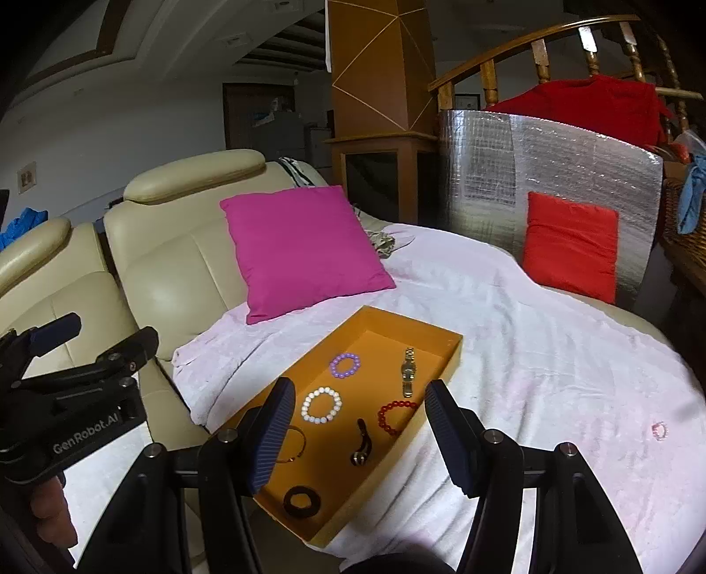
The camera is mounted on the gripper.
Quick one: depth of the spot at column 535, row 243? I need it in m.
About 0.808 m from the camera.
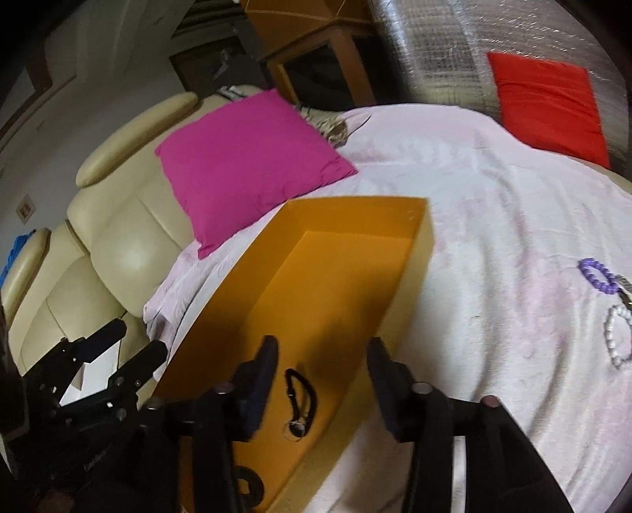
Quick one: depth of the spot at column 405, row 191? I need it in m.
About 0.356 m from the camera.
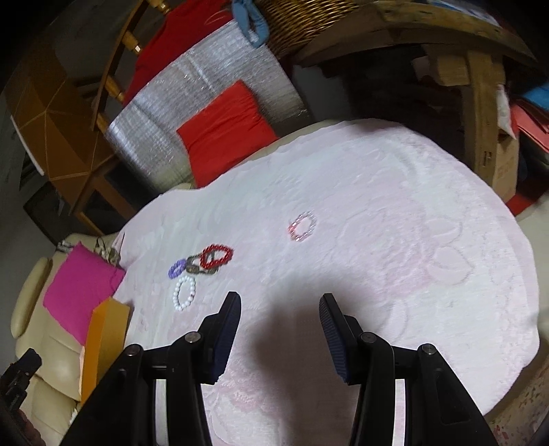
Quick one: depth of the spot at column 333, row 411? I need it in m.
About 0.133 m from the camera.
